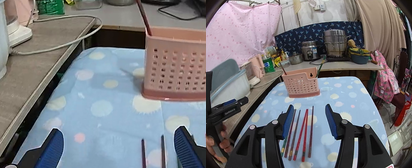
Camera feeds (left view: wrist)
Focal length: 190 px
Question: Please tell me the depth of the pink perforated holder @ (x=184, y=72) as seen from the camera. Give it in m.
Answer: 0.365 m

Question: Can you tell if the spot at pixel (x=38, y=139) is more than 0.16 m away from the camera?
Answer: yes

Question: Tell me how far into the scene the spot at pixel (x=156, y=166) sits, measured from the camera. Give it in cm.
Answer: 28.9 cm

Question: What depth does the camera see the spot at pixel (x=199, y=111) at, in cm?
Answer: 37.4 cm

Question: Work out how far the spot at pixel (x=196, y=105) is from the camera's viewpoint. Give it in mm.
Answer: 389 mm

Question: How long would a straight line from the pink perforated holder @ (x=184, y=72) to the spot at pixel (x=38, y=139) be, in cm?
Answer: 31.7 cm

